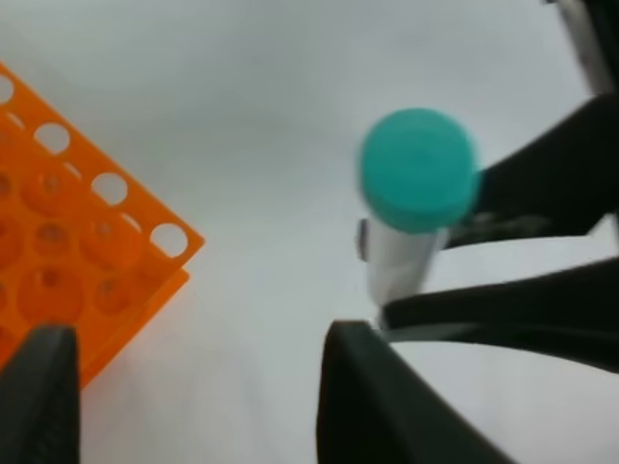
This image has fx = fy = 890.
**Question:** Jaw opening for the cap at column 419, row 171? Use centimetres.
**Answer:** 1.9 centimetres

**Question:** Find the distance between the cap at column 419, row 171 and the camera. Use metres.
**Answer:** 0.151 metres

